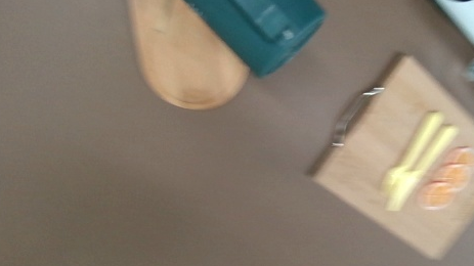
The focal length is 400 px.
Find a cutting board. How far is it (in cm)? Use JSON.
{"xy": [351, 170], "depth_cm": 63.9}
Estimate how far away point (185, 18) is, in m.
0.499
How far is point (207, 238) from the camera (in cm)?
61.8
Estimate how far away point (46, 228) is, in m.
0.538
